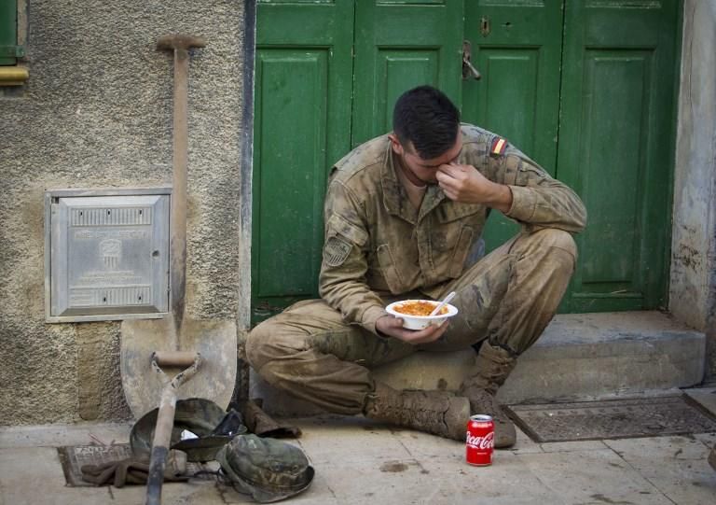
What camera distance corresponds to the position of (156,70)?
5.26 metres

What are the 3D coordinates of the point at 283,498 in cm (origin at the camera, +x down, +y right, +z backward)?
(86, -26, -470)

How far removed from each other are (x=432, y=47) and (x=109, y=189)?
160 cm

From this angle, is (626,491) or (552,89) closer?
(626,491)

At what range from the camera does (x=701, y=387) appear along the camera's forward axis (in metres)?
6.08

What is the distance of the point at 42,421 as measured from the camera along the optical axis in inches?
211

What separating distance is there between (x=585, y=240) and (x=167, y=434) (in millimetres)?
2566

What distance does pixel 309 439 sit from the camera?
17.4 feet

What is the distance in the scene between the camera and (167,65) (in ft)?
17.3

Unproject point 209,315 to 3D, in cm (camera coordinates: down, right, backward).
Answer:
(26, -60, -548)

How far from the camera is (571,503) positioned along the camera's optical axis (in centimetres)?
473

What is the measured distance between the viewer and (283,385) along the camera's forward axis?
210 inches

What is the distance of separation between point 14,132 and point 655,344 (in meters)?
2.90

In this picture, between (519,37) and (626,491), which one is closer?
(626,491)

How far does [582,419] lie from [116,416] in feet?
6.29

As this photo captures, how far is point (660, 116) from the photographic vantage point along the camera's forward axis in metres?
6.30

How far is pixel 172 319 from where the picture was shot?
524 cm

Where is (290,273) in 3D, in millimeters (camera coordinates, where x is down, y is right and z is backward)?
(90, -298, -5953)

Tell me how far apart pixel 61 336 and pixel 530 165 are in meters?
1.99

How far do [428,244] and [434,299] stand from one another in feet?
0.80
